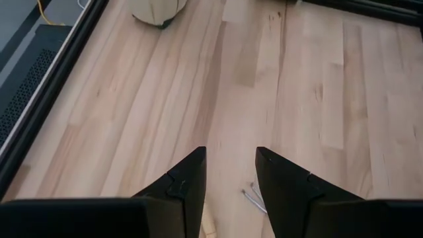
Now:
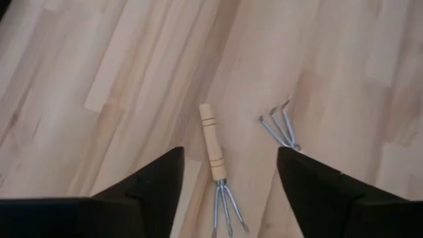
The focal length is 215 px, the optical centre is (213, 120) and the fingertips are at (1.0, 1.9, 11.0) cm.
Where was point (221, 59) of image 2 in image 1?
[207, 144]
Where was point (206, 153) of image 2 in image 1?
[202, 229]
